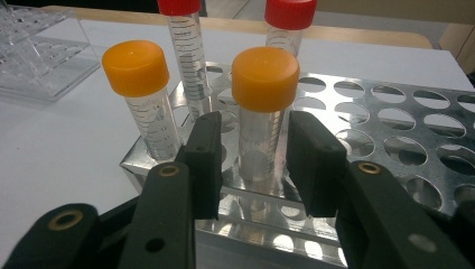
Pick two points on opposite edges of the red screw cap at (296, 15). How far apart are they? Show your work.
Real size ≈ 1.9 cm
Endpoints: (266, 15), (313, 15)
Apparent size = 313 - 266 = 47 px
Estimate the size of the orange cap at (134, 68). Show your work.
Real size ≈ 2.0 cm
Endpoints: (108, 77), (164, 59)
Apparent size = sqrt((164 - 108)^2 + (77 - 59)^2) = 59 px
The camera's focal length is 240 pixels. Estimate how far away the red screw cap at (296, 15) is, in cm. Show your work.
Distance from the camera = focal length * real size / apparent size = 240 * 1.9 / 47 = 9.7 cm
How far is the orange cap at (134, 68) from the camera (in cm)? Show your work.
Distance from the camera = focal length * real size / apparent size = 240 * 2.0 / 59 = 8.1 cm
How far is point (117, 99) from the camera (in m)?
0.277
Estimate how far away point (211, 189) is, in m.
0.075
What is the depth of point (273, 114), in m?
0.073
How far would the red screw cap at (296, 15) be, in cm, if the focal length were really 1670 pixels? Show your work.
Distance from the camera = focal length * real size / apparent size = 1670 * 1.9 / 47 = 67.5 cm
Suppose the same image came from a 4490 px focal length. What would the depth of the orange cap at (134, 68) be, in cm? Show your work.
Distance from the camera = focal length * real size / apparent size = 4490 * 2.0 / 59 = 152.2 cm
